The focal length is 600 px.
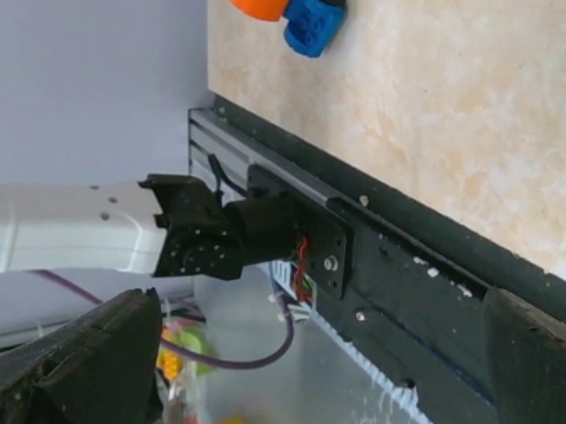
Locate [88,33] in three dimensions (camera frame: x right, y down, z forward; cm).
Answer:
(-23.0, -21.2, 73.2)

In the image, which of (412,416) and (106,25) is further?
(106,25)

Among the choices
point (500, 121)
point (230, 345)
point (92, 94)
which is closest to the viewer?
point (500, 121)

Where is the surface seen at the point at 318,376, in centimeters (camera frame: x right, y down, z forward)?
(3.6, 16.3, 59.2)

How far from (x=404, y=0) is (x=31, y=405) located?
0.382 metres

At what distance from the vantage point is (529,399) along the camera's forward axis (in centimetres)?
11.0

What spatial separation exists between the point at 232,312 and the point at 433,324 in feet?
1.331

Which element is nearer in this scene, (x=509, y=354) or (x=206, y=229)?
(x=509, y=354)

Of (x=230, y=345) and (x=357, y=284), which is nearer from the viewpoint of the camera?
(x=357, y=284)

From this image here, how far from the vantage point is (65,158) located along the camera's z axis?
0.773 metres

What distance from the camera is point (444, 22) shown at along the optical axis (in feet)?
1.230

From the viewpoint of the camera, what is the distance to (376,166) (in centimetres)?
46.6

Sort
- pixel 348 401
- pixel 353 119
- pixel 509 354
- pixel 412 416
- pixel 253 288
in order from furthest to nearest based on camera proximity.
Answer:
pixel 253 288
pixel 348 401
pixel 353 119
pixel 412 416
pixel 509 354

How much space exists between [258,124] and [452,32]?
322 millimetres

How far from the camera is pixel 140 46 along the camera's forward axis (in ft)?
2.509

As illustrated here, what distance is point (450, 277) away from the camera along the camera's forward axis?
1.325ft

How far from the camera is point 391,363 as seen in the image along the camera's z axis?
1.543 feet

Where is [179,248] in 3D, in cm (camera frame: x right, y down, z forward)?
(-8.3, 3.0, 50.1)

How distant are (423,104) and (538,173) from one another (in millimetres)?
105

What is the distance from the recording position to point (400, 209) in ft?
1.496

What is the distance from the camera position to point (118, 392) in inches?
4.78

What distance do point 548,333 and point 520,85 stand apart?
257mm

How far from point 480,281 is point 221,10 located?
1.502ft
